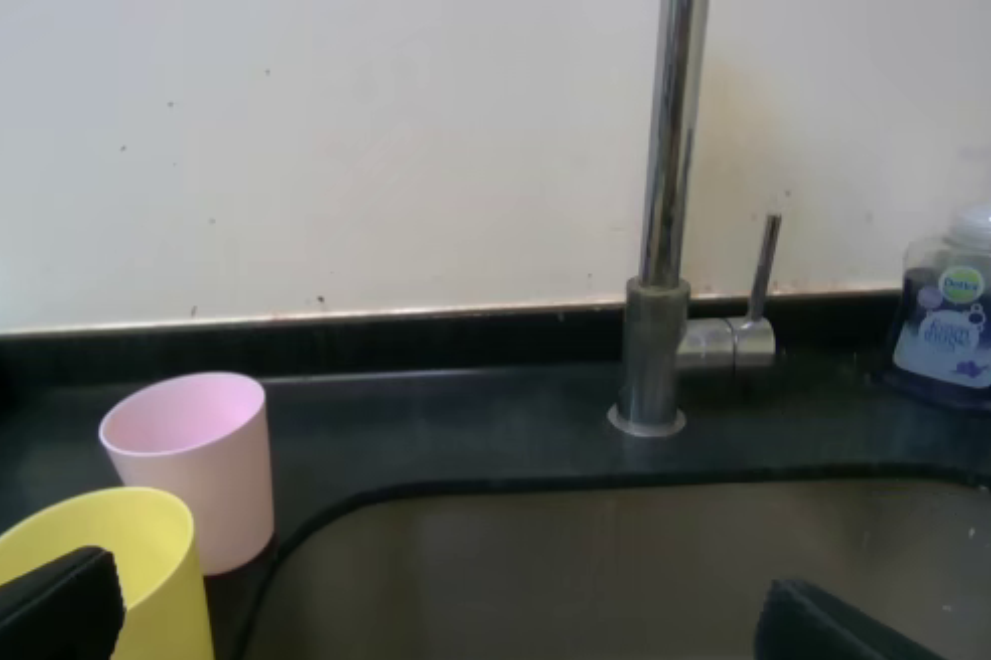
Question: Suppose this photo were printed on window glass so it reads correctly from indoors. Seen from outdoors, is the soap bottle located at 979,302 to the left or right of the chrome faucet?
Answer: left

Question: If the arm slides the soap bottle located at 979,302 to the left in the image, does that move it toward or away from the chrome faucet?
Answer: toward

